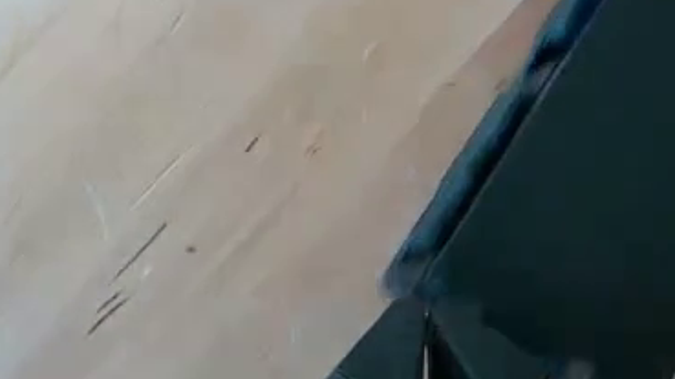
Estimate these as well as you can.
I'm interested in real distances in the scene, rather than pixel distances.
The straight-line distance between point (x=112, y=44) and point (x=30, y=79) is 27 millimeters.
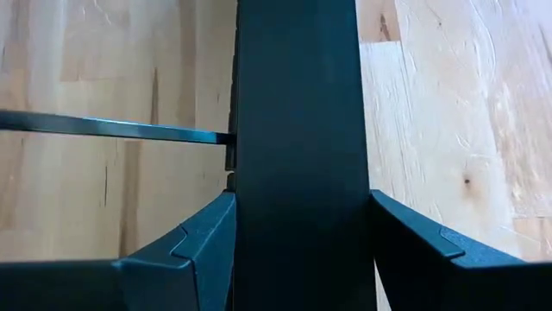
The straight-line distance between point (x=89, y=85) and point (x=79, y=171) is 53 millimeters.
